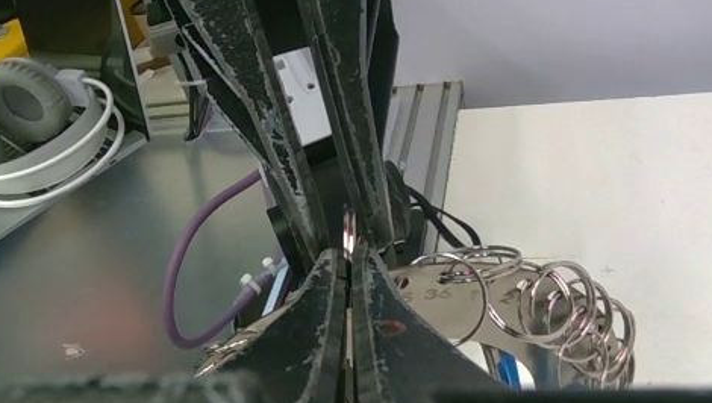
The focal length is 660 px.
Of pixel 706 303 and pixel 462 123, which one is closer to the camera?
pixel 706 303

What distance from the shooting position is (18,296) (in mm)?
591

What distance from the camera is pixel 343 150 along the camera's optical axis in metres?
0.15

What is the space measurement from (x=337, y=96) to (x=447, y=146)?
0.47m

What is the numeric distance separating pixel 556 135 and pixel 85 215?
1.545 feet

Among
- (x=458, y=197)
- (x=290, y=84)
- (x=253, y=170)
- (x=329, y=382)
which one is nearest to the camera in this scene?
(x=329, y=382)

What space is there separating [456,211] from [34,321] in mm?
372

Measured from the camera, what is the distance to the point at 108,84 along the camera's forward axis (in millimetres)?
744

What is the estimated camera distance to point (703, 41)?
61.4cm

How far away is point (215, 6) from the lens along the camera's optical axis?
148mm

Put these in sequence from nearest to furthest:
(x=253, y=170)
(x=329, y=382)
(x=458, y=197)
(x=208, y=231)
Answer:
(x=329, y=382) < (x=458, y=197) < (x=208, y=231) < (x=253, y=170)

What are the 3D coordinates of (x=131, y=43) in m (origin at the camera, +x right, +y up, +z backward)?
(-0.241, 0.170, -0.694)

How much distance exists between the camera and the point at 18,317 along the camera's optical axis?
22.40 inches

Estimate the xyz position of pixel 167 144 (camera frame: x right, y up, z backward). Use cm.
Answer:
(-21.4, 6.5, -74.3)

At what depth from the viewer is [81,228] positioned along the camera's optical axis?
2.143 feet

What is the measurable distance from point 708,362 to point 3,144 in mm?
710

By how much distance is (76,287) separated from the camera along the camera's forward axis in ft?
1.91

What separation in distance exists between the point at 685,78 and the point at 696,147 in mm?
137

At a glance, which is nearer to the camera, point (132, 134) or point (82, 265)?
point (82, 265)

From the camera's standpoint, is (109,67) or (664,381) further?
(109,67)

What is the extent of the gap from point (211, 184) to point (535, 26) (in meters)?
0.36

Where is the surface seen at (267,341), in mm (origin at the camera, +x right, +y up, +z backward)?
(-12, -19, -92)

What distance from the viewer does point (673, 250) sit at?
1.515ft
